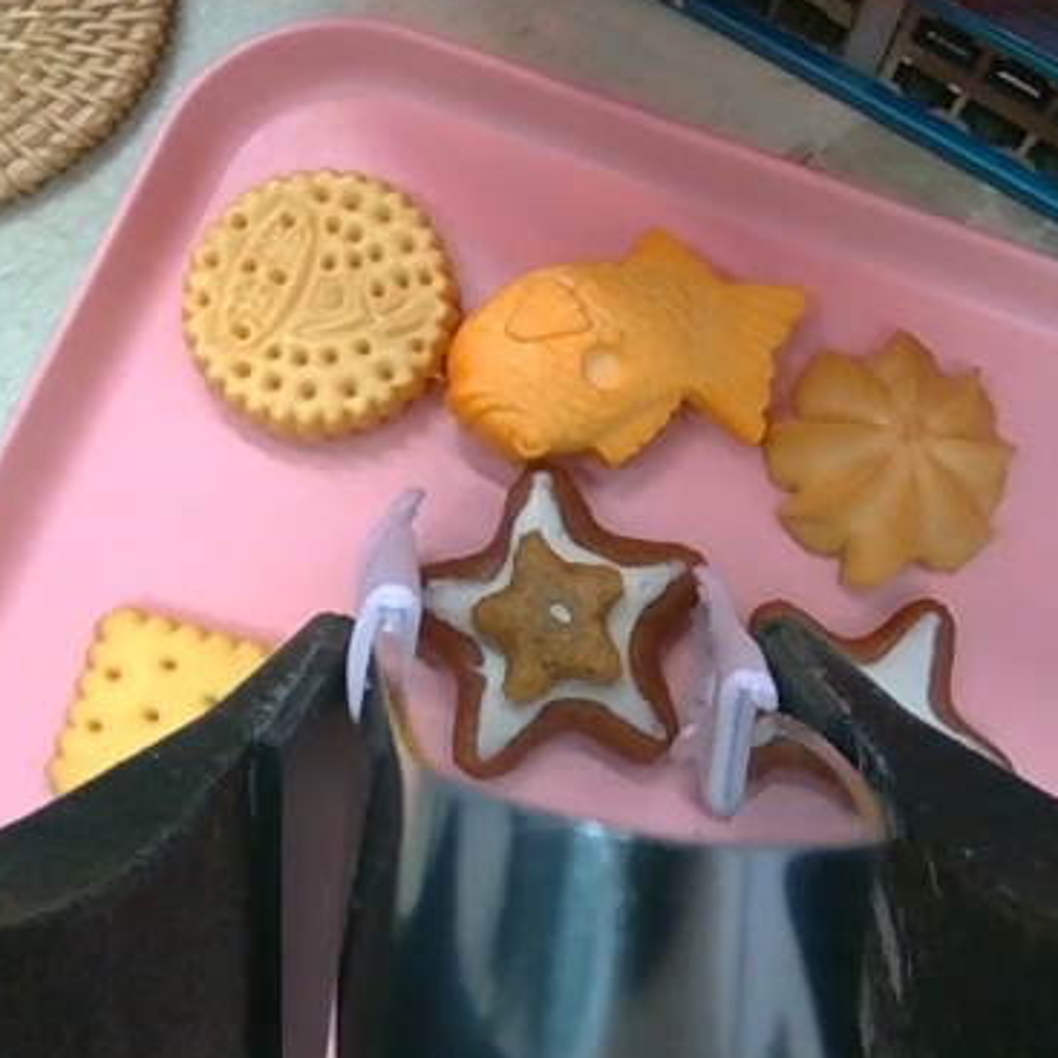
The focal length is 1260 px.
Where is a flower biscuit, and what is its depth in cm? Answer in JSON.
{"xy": [889, 459], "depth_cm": 21.2}
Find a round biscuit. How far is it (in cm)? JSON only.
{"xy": [318, 301], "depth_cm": 21.7}
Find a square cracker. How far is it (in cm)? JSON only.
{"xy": [145, 681], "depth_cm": 20.4}
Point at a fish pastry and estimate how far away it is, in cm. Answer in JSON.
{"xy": [612, 350], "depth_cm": 20.9}
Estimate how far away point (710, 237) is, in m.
0.230
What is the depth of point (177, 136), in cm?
22.2
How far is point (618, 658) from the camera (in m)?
0.197
